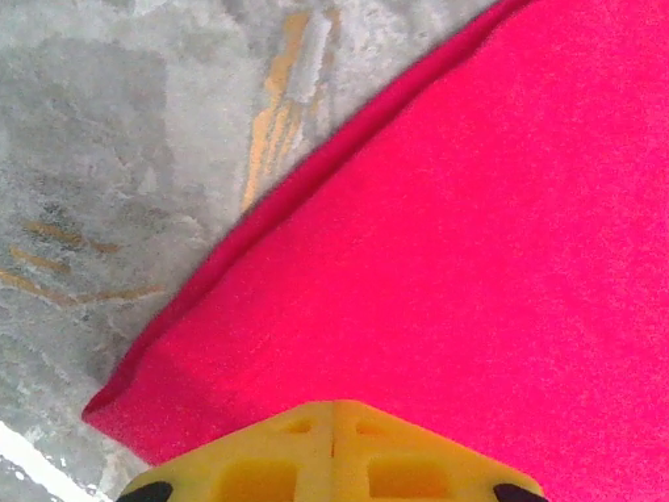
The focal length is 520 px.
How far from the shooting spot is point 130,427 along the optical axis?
0.378 feet

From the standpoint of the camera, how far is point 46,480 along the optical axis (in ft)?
0.365

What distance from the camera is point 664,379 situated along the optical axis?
0.192 m

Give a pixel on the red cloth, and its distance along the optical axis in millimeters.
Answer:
[490, 222], 143 millimeters

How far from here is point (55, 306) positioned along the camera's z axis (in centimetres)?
10.3

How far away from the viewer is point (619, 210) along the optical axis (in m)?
0.163

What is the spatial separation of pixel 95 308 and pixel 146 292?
0.011 m

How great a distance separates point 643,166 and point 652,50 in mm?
35

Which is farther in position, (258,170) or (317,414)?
(258,170)

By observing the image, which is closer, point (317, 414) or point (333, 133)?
point (317, 414)

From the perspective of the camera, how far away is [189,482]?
0.064 m

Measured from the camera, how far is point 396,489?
2.89 inches

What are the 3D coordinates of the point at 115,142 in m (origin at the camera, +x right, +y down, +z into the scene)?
(-0.043, -0.021, 0.100)

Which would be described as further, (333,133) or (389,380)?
(389,380)

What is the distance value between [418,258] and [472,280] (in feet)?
0.065

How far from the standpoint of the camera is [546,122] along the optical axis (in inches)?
5.60

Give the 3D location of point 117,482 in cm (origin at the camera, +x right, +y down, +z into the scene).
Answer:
(-5.0, 5.3, 11.8)

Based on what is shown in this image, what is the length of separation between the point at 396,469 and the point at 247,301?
5.9cm
